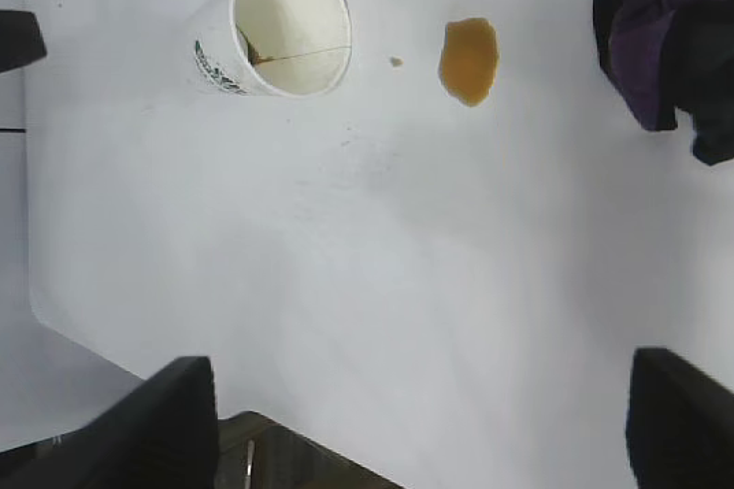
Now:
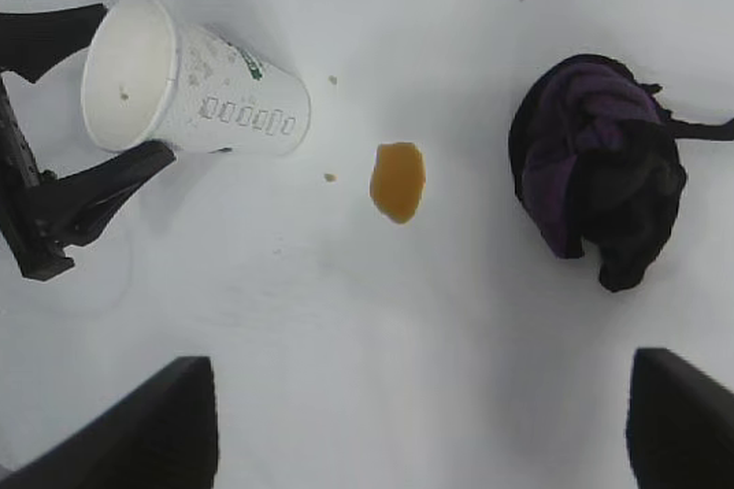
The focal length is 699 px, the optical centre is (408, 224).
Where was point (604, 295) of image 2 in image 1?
[700, 169]
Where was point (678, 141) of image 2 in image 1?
out of view
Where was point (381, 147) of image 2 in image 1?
[450, 25]
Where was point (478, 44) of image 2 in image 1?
out of view
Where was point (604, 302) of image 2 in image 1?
[700, 176]
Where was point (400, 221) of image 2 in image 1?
[472, 103]
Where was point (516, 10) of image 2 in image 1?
out of view
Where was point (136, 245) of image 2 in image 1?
[206, 144]
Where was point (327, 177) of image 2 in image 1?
[394, 61]
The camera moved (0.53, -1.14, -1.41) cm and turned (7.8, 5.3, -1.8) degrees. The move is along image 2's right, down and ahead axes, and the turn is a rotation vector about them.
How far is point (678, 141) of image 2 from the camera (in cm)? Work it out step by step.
Same point in image 1: out of view, so can't triangulate
Depth: about 33.1 cm
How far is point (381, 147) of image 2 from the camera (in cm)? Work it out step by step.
Same point in image 1: (450, 25)
Lens distortion: small
Corrected for the turn = (450, 25) rotated by (-7.8, -5.3, 1.8) degrees = (389, 125)
Parallax in y = 125 - 147 = -22 px
Pixels from centre = 125 - 224 = -99 px
Depth = (focal length * move down - pixels from centre * move ahead) / parallax = (699 * (-1.14) - (-99) * (-1.41)) / (-22) = (-796.86 - 139.59) / (-22) = -936.45 / (-22) = 42.6 cm
